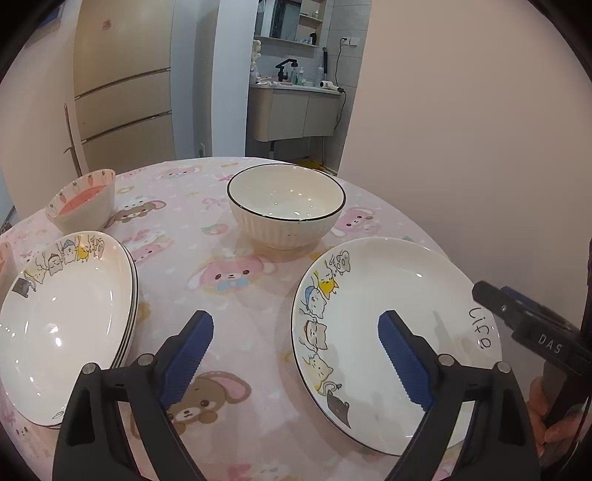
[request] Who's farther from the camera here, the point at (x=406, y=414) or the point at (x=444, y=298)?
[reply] point at (x=444, y=298)
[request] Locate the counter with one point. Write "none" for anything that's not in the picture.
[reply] (x=236, y=296)
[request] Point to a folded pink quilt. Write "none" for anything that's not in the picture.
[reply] none
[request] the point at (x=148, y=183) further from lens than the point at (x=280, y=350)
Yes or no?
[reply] yes
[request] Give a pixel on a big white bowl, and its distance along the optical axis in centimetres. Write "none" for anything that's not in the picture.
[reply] (x=286, y=205), 26.2 cm
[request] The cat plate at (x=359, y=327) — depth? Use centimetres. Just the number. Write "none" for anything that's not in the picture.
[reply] 17.4
